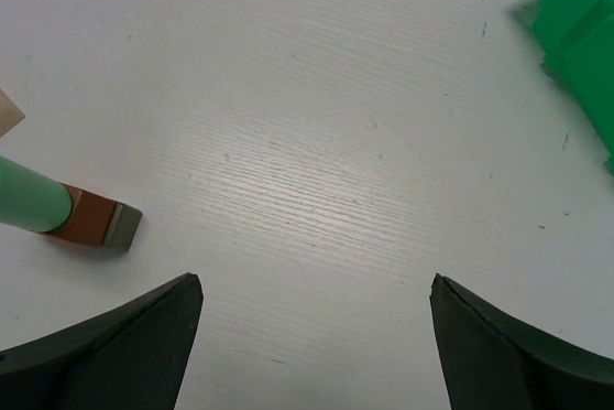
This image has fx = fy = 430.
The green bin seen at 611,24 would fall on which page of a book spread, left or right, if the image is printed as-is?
Right

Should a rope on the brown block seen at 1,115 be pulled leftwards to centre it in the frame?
No

